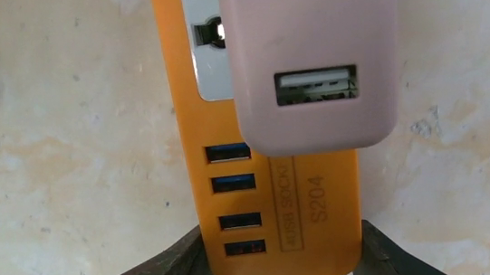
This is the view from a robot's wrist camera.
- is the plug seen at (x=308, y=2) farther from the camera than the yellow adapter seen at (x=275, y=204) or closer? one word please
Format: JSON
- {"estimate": "closer"}
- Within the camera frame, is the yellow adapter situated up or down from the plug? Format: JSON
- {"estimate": "down"}
